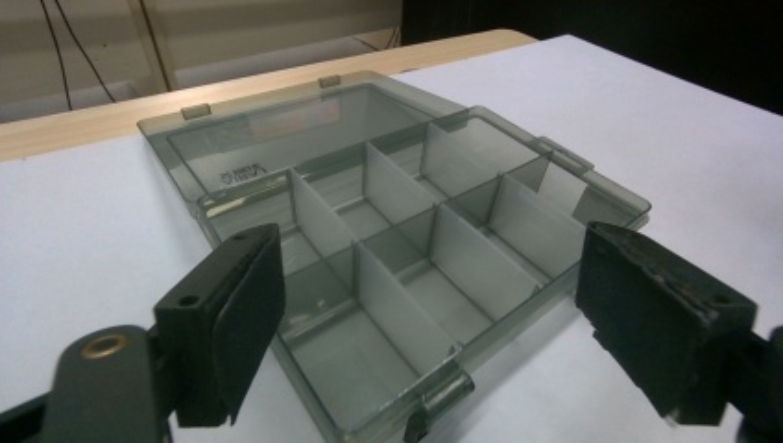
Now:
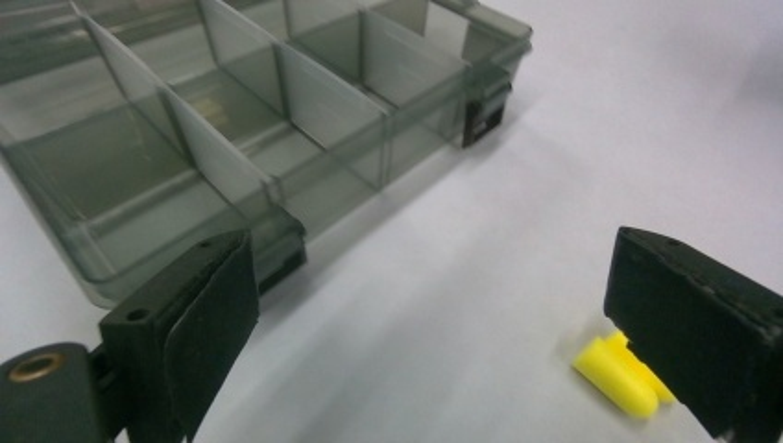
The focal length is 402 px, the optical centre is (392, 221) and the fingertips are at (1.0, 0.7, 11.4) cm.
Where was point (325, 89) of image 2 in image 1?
[477, 248]
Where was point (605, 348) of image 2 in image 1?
out of view
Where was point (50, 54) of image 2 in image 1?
[258, 193]
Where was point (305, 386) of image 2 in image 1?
out of view
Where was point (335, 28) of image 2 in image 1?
[480, 188]
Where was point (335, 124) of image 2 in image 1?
[478, 275]
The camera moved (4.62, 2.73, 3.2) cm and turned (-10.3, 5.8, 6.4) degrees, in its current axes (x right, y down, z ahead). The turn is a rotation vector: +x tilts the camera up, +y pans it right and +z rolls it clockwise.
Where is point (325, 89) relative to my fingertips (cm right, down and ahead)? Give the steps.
Match in image 1: (477, 248)
Lens distortion: small
With the camera's turn undone = (477, 248) rotated by (10.3, -5.8, -6.4) degrees = (434, 168)
Shift in x = 434 - 325 = 109 px
Pixels from centre = 434 - 392 = 42 px
Depth = (focal length * move right - pixels from centre * move ahead) / shift = (402 * 4.62 - 42 * 3.2) / 109 = (1857.24 - 134.4) / 109 = 1722.84 / 109 = 15.8 cm
Right of the camera = (x - centre x) * depth / focal length = (325 - 392) * 15.8 / 402 = -2.6 cm
Down from the camera = (y - centre y) * depth / focal length = (89 - 221) * 15.8 / 402 = -5.2 cm
Offset = (right, down, depth) - fingertips = (-2.6, -5.2, 15.8) - (1.0, 0.7, 11.4) = (-3.6, -5.9, 4.4) cm
Between the fingers? no
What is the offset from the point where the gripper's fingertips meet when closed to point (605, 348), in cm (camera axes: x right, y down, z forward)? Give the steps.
Match in image 1: out of view, so can't triangulate
Depth by eye ≈ 12.5 cm
Right of the camera = (x - centre x) * depth / focal length = (605 - 392) * 12.5 / 402 = 6.6 cm
Down from the camera = (y - centre y) * depth / focal length = (348 - 221) * 12.5 / 402 = 3.9 cm
Offset = (right, down, depth) - fingertips = (6.6, 3.9, 12.5) - (1.0, 0.7, 11.4) = (5.6, 3.2, 1.1) cm
Between the fingers? no
